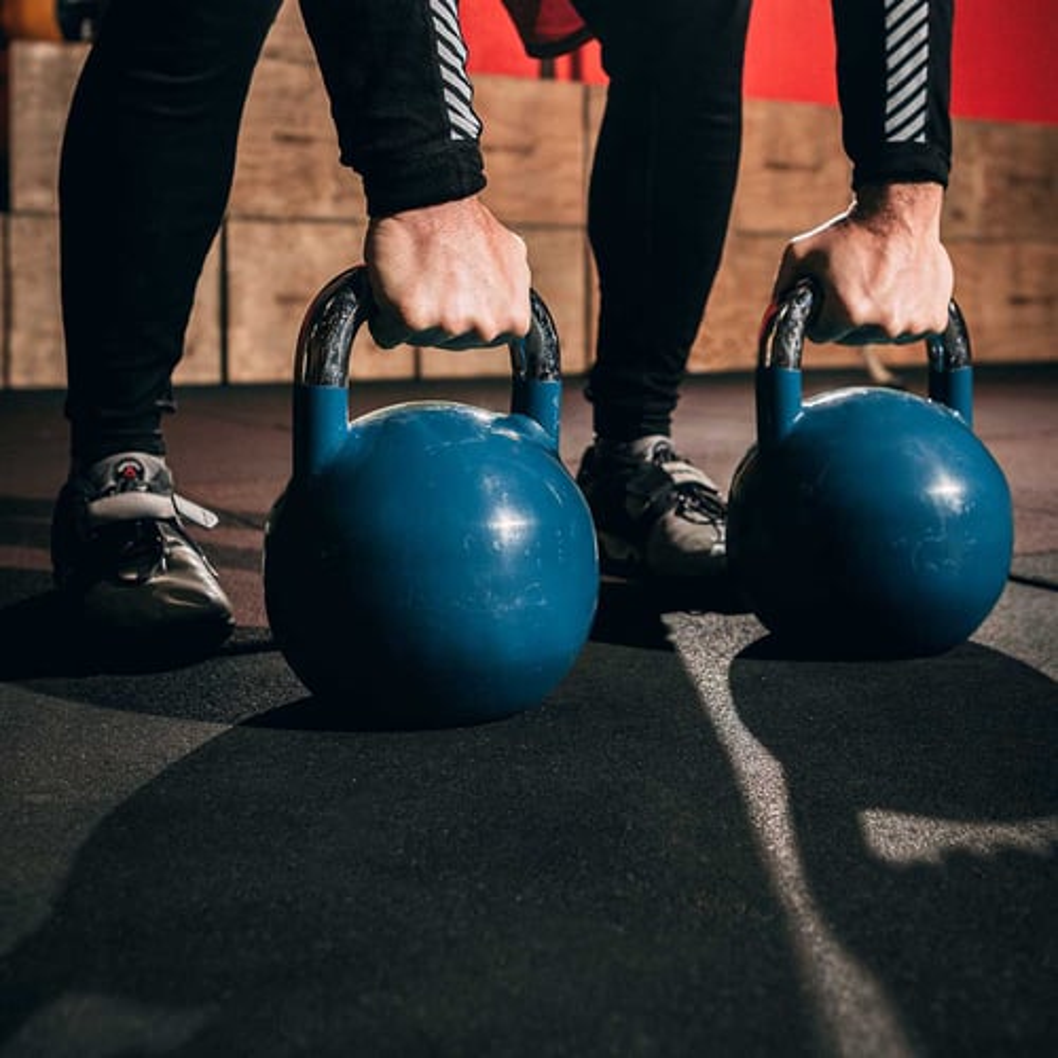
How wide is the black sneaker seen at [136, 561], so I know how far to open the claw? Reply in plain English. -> About 0.4 ft across.
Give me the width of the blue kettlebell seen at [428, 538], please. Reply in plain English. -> My estimate is 0.7 ft.
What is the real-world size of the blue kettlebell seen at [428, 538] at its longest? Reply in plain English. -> Best guess, 1.0 ft.
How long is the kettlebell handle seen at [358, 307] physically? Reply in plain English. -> My estimate is 0.5 ft.
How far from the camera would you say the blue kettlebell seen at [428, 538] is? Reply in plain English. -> Looks like 4.7 ft.
